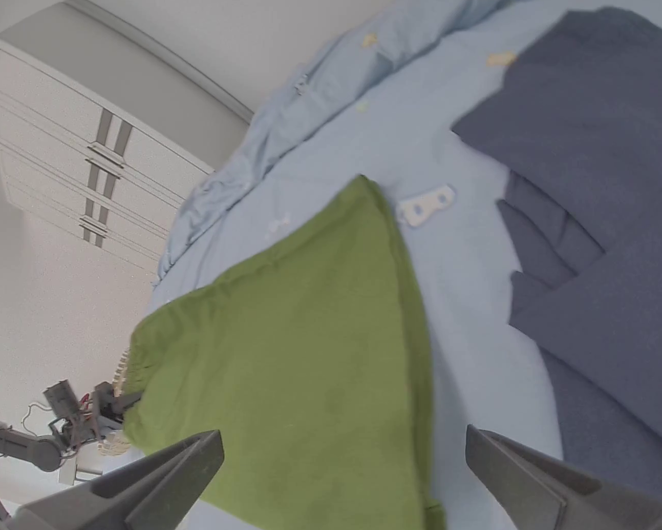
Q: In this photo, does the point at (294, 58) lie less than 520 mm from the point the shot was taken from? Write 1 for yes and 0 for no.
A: 0
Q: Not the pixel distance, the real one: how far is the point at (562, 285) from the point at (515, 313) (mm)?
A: 27 mm
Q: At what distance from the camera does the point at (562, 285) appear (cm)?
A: 10 cm
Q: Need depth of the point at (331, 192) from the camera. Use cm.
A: 31 cm
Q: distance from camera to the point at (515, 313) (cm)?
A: 11 cm
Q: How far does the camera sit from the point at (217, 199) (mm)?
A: 700 mm
